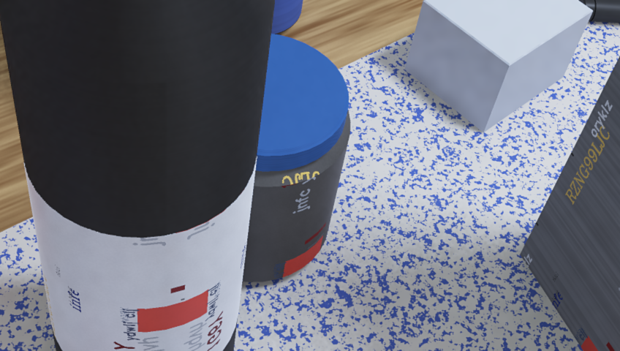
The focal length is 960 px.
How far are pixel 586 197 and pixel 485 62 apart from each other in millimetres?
130

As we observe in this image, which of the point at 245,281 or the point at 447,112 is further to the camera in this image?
the point at 447,112

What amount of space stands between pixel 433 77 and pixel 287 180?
0.202 metres

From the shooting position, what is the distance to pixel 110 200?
0.325 metres

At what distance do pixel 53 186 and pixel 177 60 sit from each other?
0.261ft

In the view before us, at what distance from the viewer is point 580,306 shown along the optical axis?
508 millimetres

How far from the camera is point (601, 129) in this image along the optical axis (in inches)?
17.94

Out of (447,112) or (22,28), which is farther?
(447,112)

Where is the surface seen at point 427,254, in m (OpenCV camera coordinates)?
(0.066, 0.045, 0.544)

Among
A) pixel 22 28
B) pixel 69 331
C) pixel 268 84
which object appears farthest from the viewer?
pixel 268 84

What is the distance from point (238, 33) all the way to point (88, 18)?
0.148 feet

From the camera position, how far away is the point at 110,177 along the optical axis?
315 millimetres

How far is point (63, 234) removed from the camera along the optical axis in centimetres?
35.2

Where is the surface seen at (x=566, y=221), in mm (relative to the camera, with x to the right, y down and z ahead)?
(133, 24, 501)

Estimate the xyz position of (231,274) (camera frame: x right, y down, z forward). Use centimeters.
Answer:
(-3.3, 4.1, 39.8)

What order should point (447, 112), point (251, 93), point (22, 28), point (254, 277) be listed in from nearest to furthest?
point (22, 28)
point (251, 93)
point (254, 277)
point (447, 112)

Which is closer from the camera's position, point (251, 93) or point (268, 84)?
point (251, 93)

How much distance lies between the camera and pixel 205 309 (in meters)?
0.397

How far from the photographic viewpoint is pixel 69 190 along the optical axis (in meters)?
0.328

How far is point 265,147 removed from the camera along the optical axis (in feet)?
1.437

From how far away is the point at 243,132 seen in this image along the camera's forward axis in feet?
1.076

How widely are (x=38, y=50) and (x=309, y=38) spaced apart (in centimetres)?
37.7

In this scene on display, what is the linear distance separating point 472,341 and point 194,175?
0.797ft
